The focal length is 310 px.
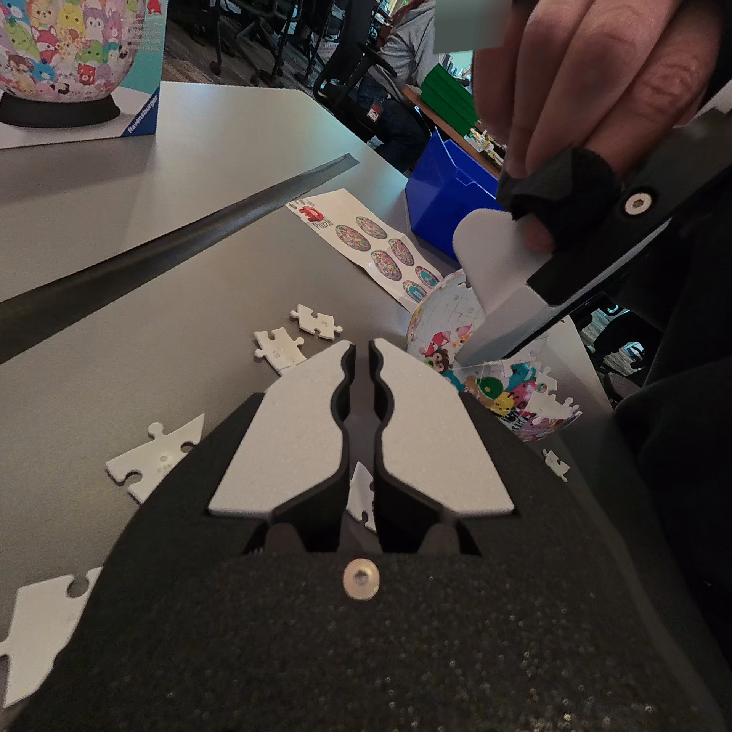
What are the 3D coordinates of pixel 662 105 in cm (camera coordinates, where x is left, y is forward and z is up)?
(-9.1, 9.4, 8.0)

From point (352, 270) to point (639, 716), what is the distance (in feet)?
1.037

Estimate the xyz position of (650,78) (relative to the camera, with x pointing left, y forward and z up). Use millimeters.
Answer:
(-86, 93, 87)

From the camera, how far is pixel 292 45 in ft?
11.651

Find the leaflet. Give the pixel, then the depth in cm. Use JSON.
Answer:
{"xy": [364, 245], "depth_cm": 36.3}

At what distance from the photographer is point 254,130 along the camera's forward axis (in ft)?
1.239

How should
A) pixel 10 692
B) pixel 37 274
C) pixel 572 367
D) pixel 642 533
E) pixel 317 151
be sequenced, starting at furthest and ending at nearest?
pixel 572 367, pixel 317 151, pixel 642 533, pixel 37 274, pixel 10 692

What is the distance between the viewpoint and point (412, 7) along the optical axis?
5.010ft

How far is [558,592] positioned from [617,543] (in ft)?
1.136

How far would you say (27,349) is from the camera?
0.436ft

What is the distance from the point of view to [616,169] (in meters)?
0.105

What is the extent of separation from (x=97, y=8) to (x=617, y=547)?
0.559m

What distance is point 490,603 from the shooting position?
4.6 cm

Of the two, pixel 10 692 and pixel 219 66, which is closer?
pixel 10 692

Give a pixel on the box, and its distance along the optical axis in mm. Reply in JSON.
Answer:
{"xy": [79, 67], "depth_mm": 189}

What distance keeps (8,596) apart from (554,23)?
0.246 meters

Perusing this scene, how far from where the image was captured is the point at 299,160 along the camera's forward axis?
40.3cm

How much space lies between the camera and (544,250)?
4.73 inches

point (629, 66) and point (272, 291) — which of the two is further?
point (272, 291)
